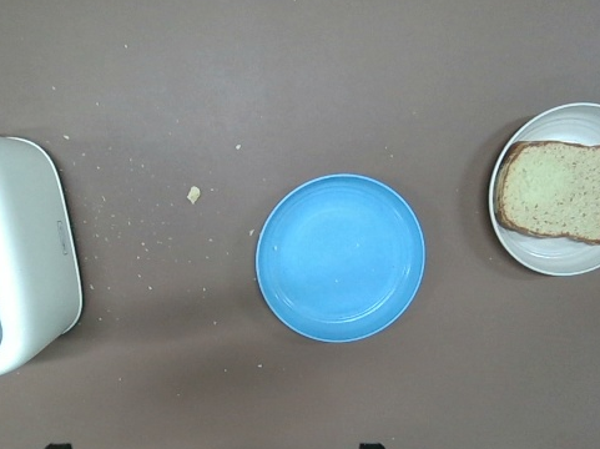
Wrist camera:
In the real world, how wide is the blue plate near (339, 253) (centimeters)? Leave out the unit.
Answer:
20.0
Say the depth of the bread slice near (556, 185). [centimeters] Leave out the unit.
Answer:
55.2
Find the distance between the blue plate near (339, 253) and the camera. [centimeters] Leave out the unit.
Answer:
57.9
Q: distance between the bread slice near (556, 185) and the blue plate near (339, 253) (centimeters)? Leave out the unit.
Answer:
25.9
